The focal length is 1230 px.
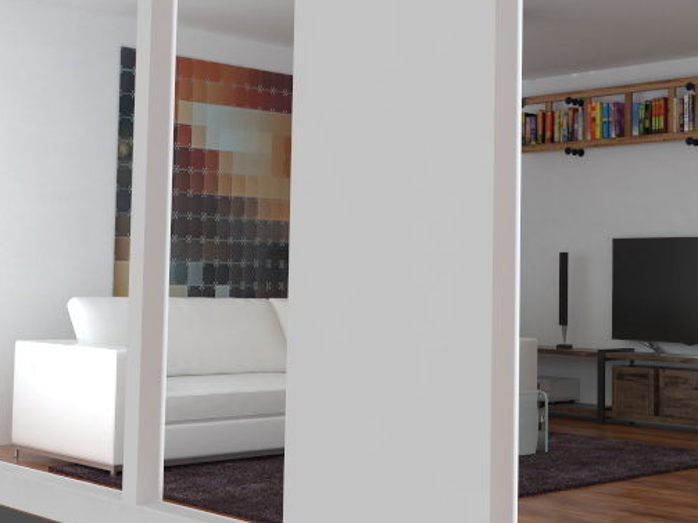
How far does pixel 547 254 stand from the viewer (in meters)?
9.20

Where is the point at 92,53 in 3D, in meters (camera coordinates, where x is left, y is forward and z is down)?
(1.52, 7.25, -1.23)

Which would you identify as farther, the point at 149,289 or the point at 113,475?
the point at 113,475

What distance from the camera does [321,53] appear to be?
11.7 feet

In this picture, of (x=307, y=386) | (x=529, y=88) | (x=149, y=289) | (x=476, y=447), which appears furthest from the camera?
(x=529, y=88)

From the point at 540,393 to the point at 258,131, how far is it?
2622 millimetres

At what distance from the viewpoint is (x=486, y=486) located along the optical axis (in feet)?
10.1

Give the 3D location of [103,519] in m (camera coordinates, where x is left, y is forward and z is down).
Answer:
(0.89, 4.53, 0.93)

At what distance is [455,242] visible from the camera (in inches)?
124

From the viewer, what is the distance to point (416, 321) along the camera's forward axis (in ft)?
10.7

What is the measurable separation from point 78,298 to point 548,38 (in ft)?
11.1

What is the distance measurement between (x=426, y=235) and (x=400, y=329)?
0.27 m

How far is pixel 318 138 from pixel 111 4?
3.90 meters

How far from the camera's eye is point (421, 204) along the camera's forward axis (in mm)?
3257

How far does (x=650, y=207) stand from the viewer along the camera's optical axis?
28.0 ft

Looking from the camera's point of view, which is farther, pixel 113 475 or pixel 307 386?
pixel 113 475

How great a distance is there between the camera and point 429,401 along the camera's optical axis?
3.22 metres

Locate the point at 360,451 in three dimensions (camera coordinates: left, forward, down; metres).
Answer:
(-0.03, 3.41, 0.52)

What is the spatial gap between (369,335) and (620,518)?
2.09 m

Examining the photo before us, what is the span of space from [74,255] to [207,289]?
0.96 meters

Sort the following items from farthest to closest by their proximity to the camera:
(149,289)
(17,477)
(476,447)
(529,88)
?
(529,88), (17,477), (149,289), (476,447)

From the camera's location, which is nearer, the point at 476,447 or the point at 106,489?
the point at 476,447

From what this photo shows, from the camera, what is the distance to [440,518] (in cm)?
318
